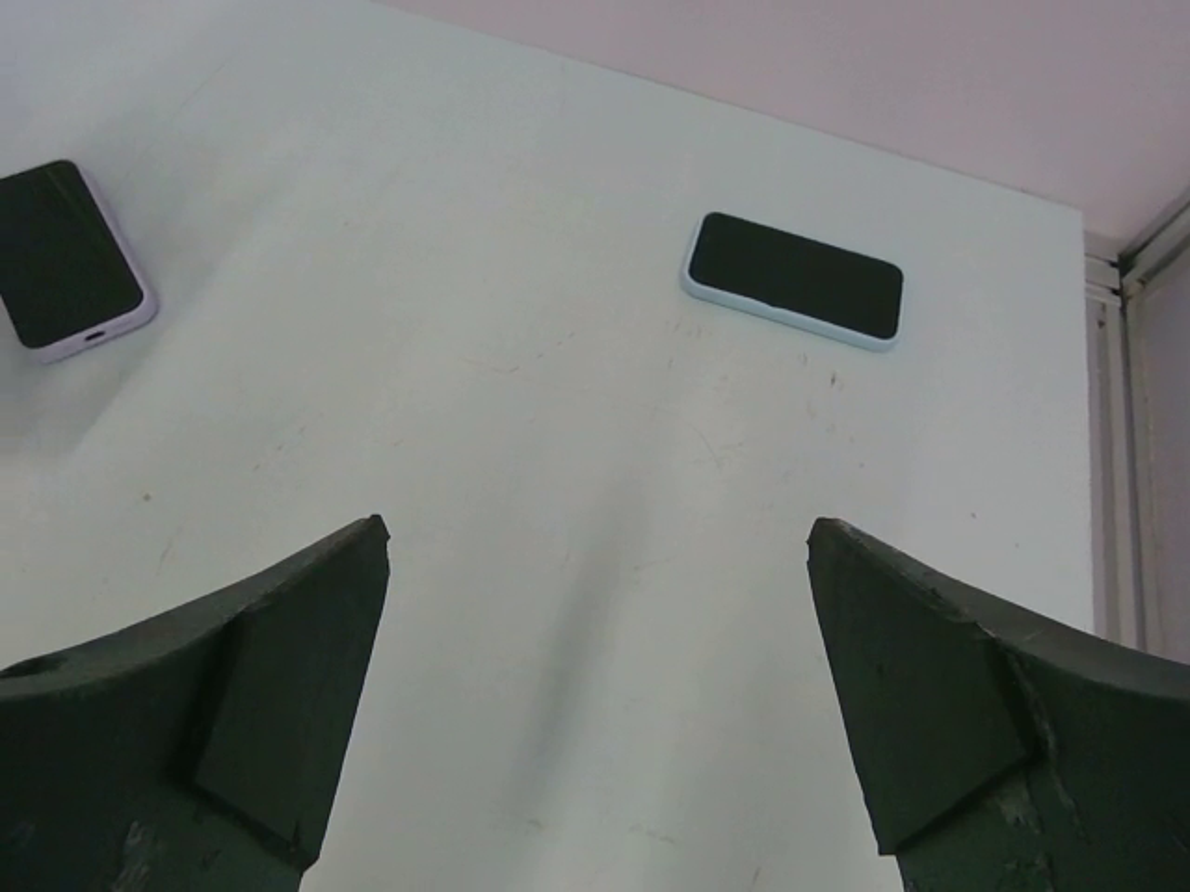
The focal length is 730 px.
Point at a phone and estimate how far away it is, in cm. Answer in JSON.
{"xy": [763, 270], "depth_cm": 49.1}
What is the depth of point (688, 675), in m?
0.371
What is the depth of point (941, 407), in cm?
46.3
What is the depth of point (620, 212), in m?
0.513
